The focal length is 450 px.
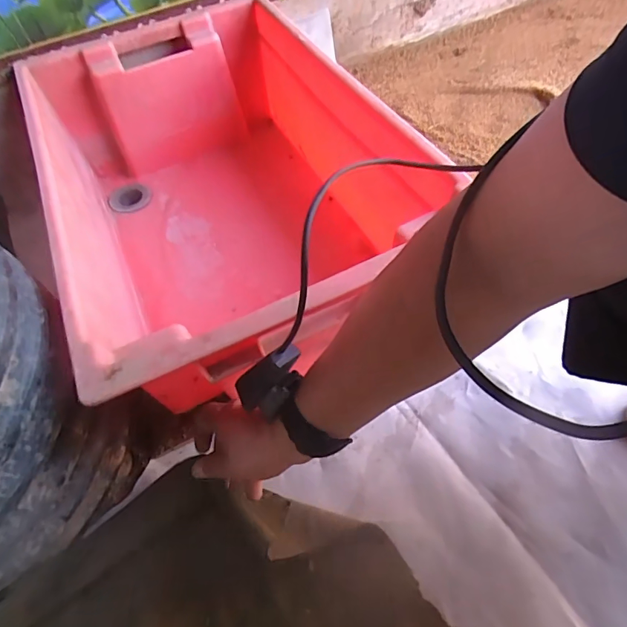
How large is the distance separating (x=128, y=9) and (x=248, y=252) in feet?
1.325

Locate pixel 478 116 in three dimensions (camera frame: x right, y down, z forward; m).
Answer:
(0.297, -0.355, 0.804)

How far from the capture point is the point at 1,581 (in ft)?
1.272

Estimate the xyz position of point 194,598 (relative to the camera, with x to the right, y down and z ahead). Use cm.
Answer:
(-11.4, 27.3, 42.8)

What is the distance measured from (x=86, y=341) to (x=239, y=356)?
0.123 m

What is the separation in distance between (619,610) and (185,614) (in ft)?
1.319

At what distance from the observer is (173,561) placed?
440 millimetres

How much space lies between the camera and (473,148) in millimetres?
748

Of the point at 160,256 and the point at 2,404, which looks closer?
the point at 2,404

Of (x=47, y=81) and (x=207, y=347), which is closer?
(x=207, y=347)

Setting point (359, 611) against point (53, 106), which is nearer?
point (359, 611)

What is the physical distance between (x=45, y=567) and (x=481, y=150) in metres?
0.803

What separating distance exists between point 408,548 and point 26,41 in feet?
2.688

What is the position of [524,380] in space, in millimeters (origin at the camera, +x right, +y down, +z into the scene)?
(251, 80, 527)

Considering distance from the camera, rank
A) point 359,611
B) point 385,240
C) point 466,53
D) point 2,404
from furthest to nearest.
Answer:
point 466,53
point 385,240
point 359,611
point 2,404

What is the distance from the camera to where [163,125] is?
717mm

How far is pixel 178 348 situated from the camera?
0.349 m

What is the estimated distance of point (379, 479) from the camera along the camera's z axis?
1.593 ft

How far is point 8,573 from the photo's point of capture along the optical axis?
1.281 ft

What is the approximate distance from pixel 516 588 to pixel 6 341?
486 millimetres

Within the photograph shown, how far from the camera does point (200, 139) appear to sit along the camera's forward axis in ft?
2.448

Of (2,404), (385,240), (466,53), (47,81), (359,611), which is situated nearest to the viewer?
(2,404)

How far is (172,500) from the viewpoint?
1.507 ft
